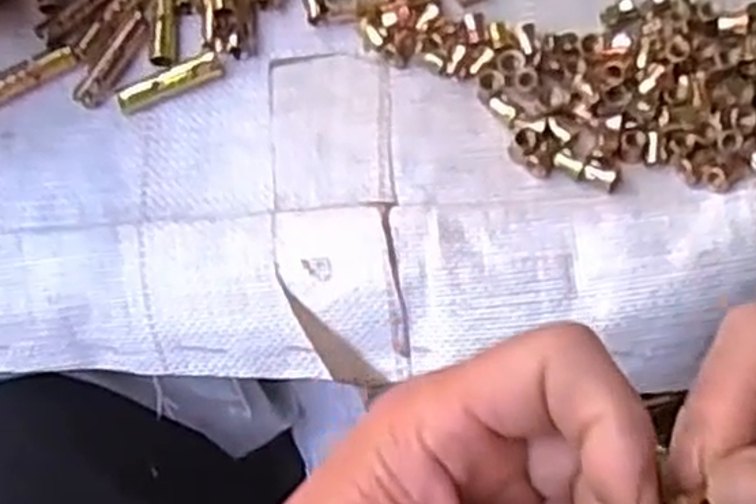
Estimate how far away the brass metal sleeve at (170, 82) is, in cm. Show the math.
Opposite edges: (117, 106), (226, 58)
Physical span ≈ 4.3 cm
Span in the image = √((226 − 117)² + (106 − 58)²) = 119 px
Focal length ≈ 970 px
Distance = focal length × physical span / span in the image = 970 × 4.3 / 119 = 35.1 cm
